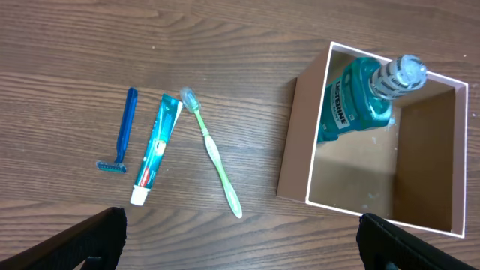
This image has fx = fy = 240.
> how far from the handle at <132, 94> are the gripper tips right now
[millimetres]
285
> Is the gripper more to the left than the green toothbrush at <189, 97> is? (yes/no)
No.
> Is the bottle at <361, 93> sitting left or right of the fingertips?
right
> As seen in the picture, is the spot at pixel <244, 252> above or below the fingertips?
Below.
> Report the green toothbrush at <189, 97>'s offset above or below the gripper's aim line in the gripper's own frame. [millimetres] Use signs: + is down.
24
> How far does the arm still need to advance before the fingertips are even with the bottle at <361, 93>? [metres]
0.17
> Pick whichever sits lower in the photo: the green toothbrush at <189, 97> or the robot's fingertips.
The robot's fingertips.
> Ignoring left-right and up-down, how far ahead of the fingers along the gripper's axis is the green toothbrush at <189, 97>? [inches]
9
